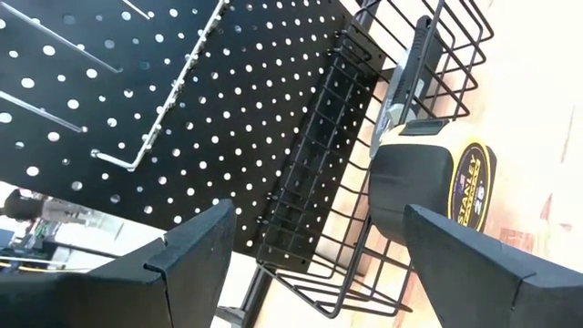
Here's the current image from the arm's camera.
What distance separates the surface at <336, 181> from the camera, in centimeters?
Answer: The surface at <336, 181> appears at a camera distance of 35.8 cm.
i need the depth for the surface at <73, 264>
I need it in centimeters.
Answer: The depth of the surface at <73, 264> is 219.5 cm.
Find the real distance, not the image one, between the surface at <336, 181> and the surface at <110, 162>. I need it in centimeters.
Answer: In the real scene, the surface at <336, 181> and the surface at <110, 162> are separated by 23.5 cm, point to point.
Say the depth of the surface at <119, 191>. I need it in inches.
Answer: From the viewpoint of this photo, the surface at <119, 191> is 8.7 in away.
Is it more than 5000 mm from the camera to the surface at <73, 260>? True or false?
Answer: False
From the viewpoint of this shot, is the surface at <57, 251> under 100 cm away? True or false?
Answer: False
